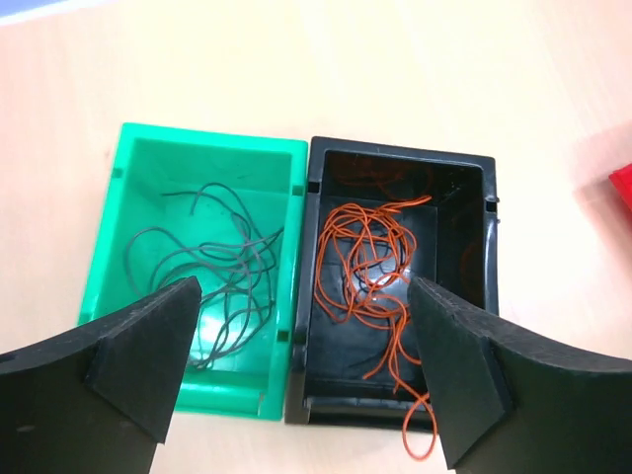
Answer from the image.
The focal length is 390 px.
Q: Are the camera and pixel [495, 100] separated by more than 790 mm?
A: nope
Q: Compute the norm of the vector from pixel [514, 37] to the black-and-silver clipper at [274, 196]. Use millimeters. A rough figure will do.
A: I can't find the black-and-silver clipper in this picture.
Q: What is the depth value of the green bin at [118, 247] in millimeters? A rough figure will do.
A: Estimated at 257 mm.
